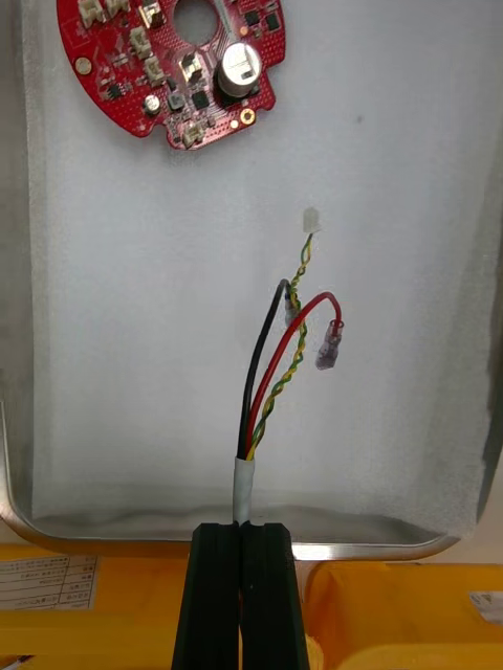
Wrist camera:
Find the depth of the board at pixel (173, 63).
169 mm.
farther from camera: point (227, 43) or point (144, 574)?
Point (144, 574).
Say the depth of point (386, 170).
196 mm.
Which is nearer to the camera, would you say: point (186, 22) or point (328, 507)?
Point (186, 22).
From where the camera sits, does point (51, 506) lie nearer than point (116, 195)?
No.
